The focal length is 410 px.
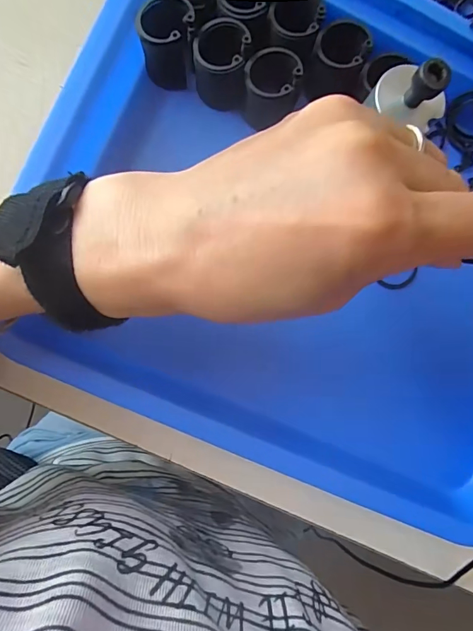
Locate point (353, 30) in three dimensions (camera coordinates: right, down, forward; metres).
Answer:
(0.077, -0.186, 0.266)

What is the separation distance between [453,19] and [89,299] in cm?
29.6

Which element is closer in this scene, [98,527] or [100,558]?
[100,558]

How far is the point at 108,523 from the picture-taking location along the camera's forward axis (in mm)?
220

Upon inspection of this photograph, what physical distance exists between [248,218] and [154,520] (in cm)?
20.0

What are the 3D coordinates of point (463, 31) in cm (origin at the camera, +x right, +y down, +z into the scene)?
(14.7, -18.4, 26.3)

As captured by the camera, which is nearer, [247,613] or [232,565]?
[247,613]

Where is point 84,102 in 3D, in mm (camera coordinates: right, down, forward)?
(-94, -132, 252)

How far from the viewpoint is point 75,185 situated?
0.152 m

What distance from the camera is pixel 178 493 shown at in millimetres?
320

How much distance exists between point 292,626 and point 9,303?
21.2 centimetres

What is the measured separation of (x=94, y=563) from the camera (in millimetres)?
190

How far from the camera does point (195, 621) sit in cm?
18.8

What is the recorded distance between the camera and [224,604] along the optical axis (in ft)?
0.692

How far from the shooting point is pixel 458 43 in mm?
269

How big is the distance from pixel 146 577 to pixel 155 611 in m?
0.017

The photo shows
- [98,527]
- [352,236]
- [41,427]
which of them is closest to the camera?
[352,236]

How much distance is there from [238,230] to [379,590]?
642mm

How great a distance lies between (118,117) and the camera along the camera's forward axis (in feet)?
0.912

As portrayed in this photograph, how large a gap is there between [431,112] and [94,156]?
20.5 cm

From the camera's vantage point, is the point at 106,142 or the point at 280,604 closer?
the point at 280,604

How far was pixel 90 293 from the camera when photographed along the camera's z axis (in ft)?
0.488

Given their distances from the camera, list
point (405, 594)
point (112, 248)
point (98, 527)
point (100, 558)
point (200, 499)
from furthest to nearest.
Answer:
point (405, 594), point (200, 499), point (98, 527), point (100, 558), point (112, 248)
